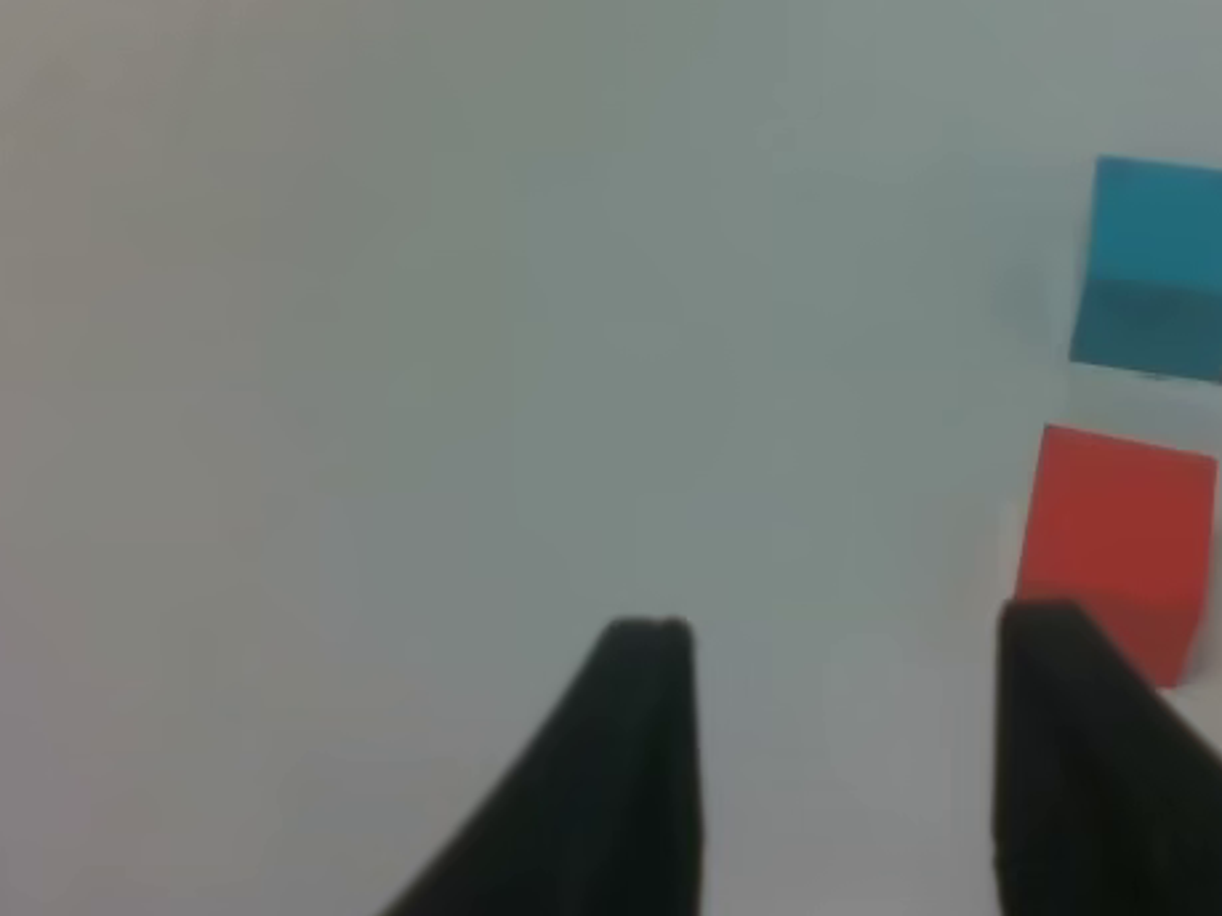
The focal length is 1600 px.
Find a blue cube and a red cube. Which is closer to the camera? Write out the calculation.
Blue cube: at (1164, 294), depth: about 40.1 cm
Red cube: at (1119, 525), depth: about 35.4 cm
Compare the depths: 35.4 < 40.1
Answer: red cube
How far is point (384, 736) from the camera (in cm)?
36.7
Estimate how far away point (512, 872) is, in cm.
8.3
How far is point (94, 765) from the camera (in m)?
0.36
